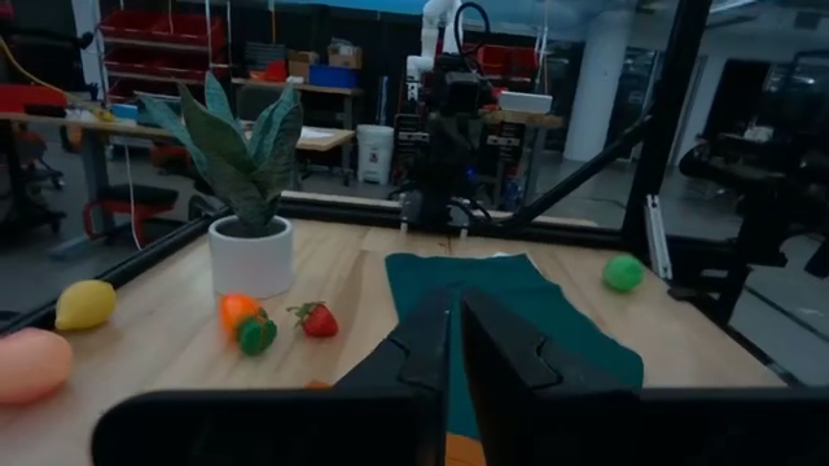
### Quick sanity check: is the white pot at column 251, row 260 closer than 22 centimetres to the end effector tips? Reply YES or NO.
NO

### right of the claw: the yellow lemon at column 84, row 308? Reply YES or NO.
NO

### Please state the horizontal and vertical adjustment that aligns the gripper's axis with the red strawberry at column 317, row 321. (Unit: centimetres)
11.0 centimetres to the left / 16.7 centimetres down

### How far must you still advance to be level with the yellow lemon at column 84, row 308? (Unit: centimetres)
Approximately 24.7 centimetres

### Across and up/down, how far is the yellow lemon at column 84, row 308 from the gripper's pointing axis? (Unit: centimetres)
32.4 centimetres to the left / 14.1 centimetres down

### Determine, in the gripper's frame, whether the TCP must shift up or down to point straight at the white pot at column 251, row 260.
Down

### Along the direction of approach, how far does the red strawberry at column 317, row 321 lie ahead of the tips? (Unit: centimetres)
Approximately 26.9 centimetres

